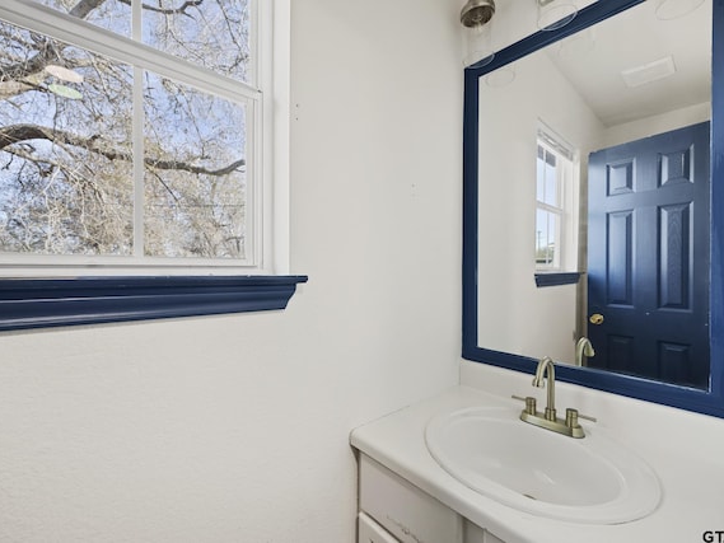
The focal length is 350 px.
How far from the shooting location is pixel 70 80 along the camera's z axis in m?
0.70

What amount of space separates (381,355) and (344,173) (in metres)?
0.60

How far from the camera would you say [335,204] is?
1030 mm

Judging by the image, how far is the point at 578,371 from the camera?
1.14m

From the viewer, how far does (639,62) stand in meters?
1.05

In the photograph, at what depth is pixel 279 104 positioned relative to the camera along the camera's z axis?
942 mm

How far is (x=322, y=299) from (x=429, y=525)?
0.63 m

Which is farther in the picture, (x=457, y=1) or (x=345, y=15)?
(x=457, y=1)

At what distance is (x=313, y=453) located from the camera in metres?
0.97

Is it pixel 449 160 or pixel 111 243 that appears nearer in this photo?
pixel 111 243

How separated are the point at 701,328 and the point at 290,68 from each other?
1297 millimetres

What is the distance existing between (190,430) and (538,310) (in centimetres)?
120

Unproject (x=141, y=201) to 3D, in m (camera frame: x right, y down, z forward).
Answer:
(-0.50, -0.16, 0.78)

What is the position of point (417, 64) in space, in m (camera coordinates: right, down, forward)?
(0.20, -0.76, 1.27)

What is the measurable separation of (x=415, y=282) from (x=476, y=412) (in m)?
0.49

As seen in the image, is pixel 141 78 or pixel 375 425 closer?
pixel 141 78

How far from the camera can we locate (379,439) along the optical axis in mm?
1005

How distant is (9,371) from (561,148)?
5.19ft

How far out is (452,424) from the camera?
1.12 meters

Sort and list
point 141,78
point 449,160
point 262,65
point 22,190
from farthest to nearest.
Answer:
point 449,160, point 262,65, point 141,78, point 22,190

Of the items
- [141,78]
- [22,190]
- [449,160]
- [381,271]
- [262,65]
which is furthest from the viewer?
[449,160]

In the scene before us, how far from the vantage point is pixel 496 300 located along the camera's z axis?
141 centimetres

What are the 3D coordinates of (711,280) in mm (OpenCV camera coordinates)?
(902, 23, 901)
